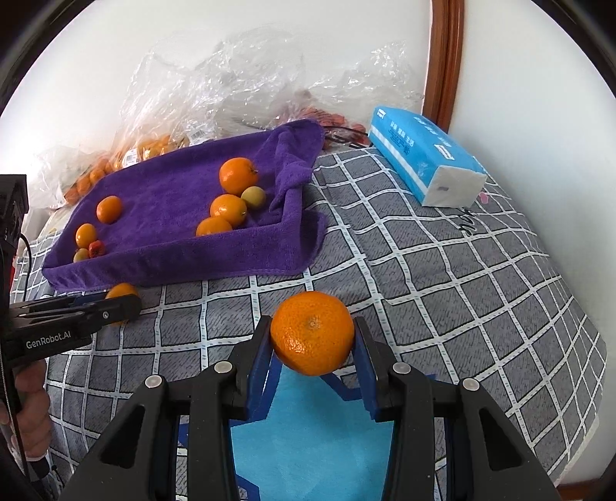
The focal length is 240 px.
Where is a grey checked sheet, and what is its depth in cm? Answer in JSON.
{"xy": [442, 278], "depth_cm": 17.1}
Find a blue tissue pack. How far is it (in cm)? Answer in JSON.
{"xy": [423, 162], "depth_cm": 20.2}
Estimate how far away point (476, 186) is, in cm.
21.0
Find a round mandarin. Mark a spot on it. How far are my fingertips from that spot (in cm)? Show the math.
Where the fingertips would meet: pixel (314, 328), depth ≈ 12.9 cm
Round mandarin: pixel (312, 333), depth ≈ 9.6 cm
Ahead = object depth - fingertip depth = 9.6 - 12.9 = -3.3 cm
Right of the fingertips ≈ -0.1 cm
Down from the fingertips ≈ -0.7 cm
Distance = √(ahead² + right² + down²) = √((-3.3)² + (-0.1)² + (-0.7)²) = 3.4 cm
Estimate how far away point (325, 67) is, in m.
0.339
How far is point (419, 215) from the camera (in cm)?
21.7
